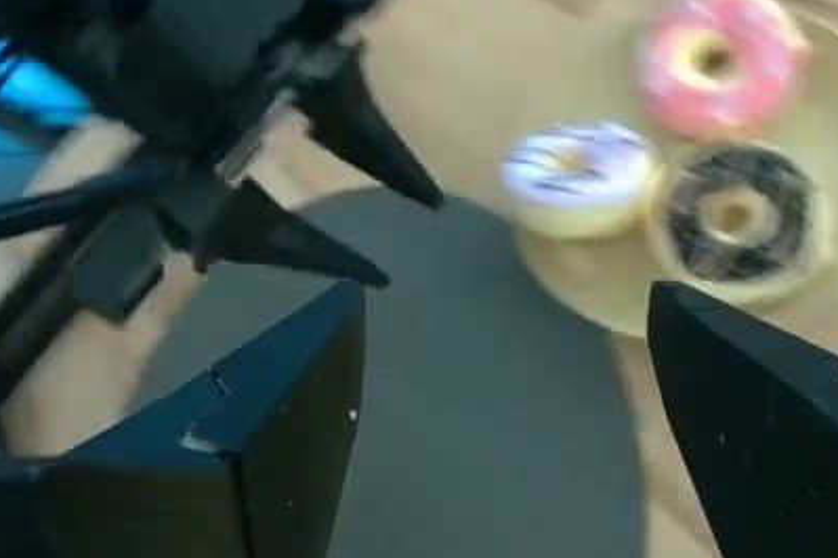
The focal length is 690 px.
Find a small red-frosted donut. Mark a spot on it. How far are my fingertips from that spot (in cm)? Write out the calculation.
Where the fingertips would meet: at (522, 316), depth: about 10.9 cm
Small red-frosted donut: at (727, 49), depth: about 35.6 cm
Forward = object depth - fingertip depth = 35.6 - 10.9 = 24.7 cm
Right of the fingertips: about 13.1 cm
Down from the fingertips: about -9.7 cm
Straight-line distance = sqrt(forward^2 + right^2 + down^2) = sqrt(24.7^2 + 13.1^2 + (-9.7)^2) = 29.6 cm
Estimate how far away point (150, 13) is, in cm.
20.9
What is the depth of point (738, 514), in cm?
8.2
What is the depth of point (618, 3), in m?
0.44
